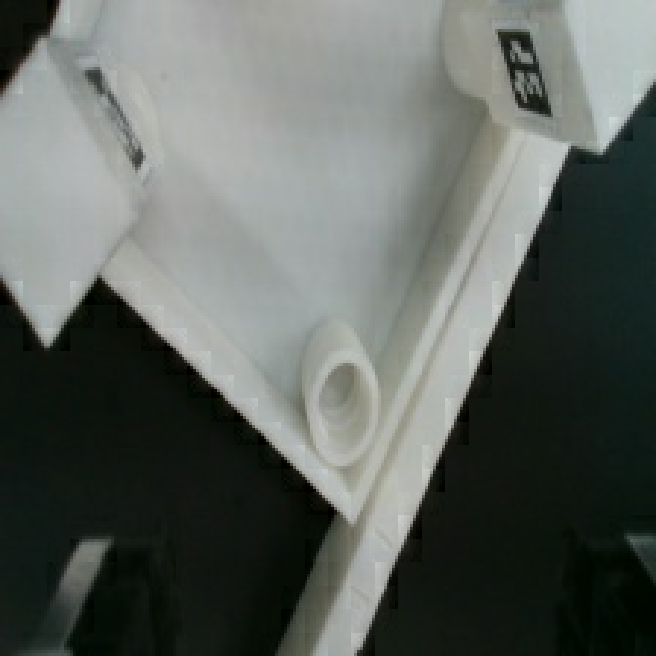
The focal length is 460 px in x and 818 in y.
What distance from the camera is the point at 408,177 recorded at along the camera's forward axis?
0.23m

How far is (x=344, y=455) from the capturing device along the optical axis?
0.21m

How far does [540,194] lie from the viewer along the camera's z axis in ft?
0.70

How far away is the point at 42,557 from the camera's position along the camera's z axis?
0.732 ft

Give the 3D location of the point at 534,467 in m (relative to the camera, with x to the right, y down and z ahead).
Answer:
(0.121, 0.049, 0.278)

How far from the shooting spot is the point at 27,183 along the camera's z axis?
12.7 centimetres

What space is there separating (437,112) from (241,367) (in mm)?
115

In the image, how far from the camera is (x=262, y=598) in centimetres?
25.4

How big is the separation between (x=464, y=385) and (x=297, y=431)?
81 millimetres

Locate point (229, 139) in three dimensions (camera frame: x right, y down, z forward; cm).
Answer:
(-4.5, -4.6, 20.4)

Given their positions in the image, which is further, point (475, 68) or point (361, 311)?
point (361, 311)

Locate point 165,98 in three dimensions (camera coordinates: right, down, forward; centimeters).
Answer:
(-7.0, -5.3, 19.5)

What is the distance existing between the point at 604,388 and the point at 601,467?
31 mm

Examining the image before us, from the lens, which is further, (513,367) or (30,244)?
(513,367)

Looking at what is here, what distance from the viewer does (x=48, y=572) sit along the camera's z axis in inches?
8.86

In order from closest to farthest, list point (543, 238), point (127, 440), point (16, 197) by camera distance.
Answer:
point (16, 197) < point (127, 440) < point (543, 238)

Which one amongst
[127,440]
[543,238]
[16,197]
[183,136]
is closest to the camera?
[16,197]

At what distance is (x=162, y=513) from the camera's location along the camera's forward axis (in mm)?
232

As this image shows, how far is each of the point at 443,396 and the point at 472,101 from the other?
0.08 metres

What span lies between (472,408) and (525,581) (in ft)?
0.28

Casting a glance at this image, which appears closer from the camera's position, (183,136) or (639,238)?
(183,136)

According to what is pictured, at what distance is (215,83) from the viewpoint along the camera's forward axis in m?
0.20

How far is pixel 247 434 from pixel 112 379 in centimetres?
6.4
